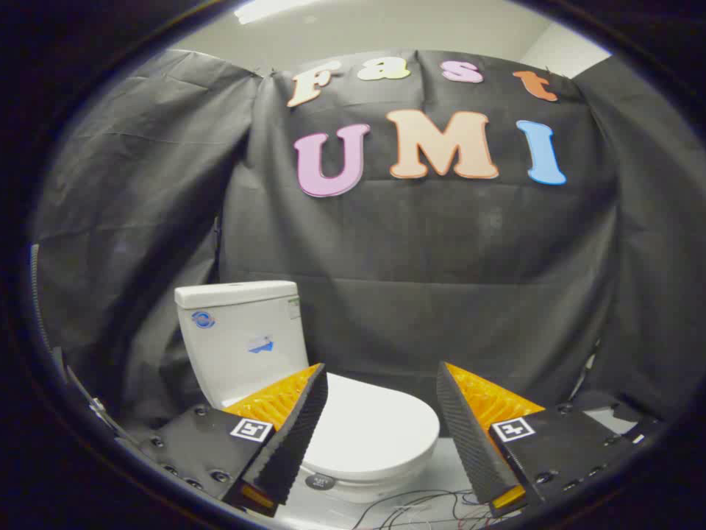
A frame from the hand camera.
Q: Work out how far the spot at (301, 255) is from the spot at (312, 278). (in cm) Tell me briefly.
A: The spot at (312, 278) lies at a distance from the spot at (301, 255) of about 10 cm.
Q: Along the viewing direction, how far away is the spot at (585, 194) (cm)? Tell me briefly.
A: Measured from the camera, the spot at (585, 194) is 50 cm away.
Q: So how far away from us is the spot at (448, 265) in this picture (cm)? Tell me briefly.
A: The distance between the lens and the spot at (448, 265) is 69 cm.
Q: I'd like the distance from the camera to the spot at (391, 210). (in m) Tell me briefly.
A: The estimated depth of the spot at (391, 210) from the camera is 0.72 m.
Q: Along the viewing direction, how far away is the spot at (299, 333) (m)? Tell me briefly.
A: In camera coordinates, the spot at (299, 333) has a depth of 0.68 m.
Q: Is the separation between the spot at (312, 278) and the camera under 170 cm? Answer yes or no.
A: yes
